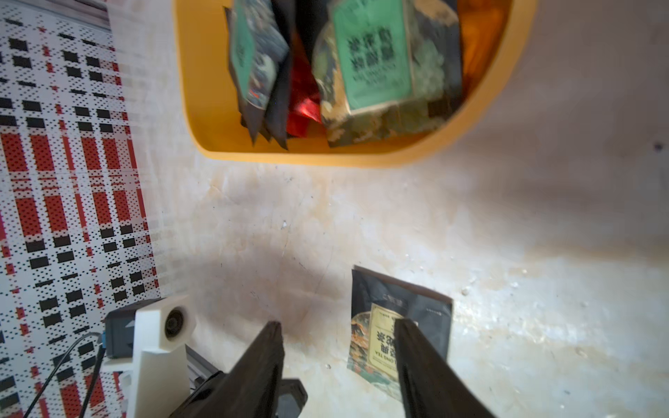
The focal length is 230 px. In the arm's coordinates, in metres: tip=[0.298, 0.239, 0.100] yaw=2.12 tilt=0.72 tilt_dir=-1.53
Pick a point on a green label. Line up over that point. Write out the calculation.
Green label: pixel (370, 35)
Spot straight below the gripper: (416, 268)
Gap right in the image ~ -0.011 m
Gap up in the image ~ 0.128 m
Image right, in the arm's axes = (cos(yaw), sin(yaw)) = (cos(2.12), sin(2.12)) = (-0.522, 0.853)
Image up, in the arm's axes = (-sin(yaw), cos(yaw)) = (-0.853, -0.522)
Move = gap right * image right + gap up * image up = -0.011 * (-0.522, 0.853) + 0.128 * (-0.853, -0.522) = (-0.103, -0.076) m
New position = tip + move = (0.298, 0.239) + (-0.103, -0.076) = (0.195, 0.163) m
Distance to move = sqrt((-0.103)**2 + (-0.076)**2) = 0.128 m
Already lined up (within 0.02 m)? 0.128 >= 0.02, so no
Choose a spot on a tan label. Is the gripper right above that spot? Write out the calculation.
Tan label: pixel (382, 319)
Spot straight below the gripper: (416, 268)
Gap right in the image ~ -0.026 m
Gap up in the image ~ -0.046 m
Image right, in the arm's axes = (cos(yaw), sin(yaw)) = (cos(2.12), sin(2.12)) = (-0.522, 0.853)
Image up, in the arm's axes = (-sin(yaw), cos(yaw)) = (-0.853, -0.522)
Move = gap right * image right + gap up * image up = -0.026 * (-0.522, 0.853) + (-0.046) * (-0.853, -0.522) = (0.053, 0.002) m
New position = tip + move = (0.298, 0.239) + (0.053, 0.002) = (0.351, 0.241) m
Distance to move = sqrt(0.053**2 + 0.002**2) = 0.053 m
Lined up (within 0.02 m)? 0.053 >= 0.02, so no
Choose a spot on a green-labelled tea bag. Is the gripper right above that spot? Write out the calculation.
Green-labelled tea bag: pixel (386, 68)
Spot straight below the gripper: (416, 268)
Gap right in the image ~ -0.004 m
Gap up in the image ~ 0.113 m
Image right, in the arm's axes = (cos(yaw), sin(yaw)) = (cos(2.12), sin(2.12)) = (-0.522, 0.853)
Image up, in the arm's axes = (-sin(yaw), cos(yaw)) = (-0.853, -0.522)
Move = gap right * image right + gap up * image up = -0.004 * (-0.522, 0.853) + 0.113 * (-0.853, -0.522) = (-0.094, -0.062) m
New position = tip + move = (0.298, 0.239) + (-0.094, -0.062) = (0.204, 0.177) m
Distance to move = sqrt((-0.094)**2 + (-0.062)**2) = 0.113 m
Lined up (within 0.02 m)? 0.113 >= 0.02, so no
